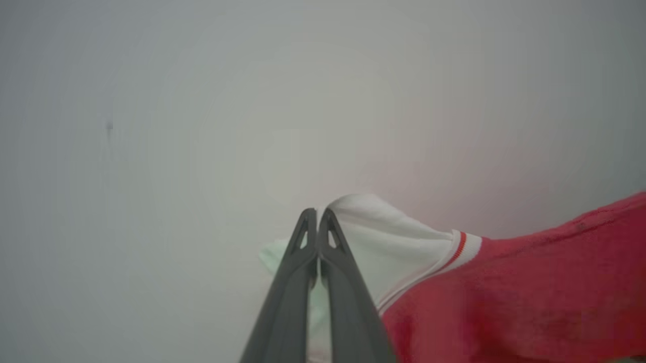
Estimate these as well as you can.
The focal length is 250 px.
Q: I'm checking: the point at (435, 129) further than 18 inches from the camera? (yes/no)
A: no
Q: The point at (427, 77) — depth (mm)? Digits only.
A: 320
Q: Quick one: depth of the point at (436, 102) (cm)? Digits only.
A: 32.4
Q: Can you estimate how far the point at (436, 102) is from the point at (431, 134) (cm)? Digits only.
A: 4.3
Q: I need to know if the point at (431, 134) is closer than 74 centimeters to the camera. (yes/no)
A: yes
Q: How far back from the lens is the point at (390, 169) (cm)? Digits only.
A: 32.3
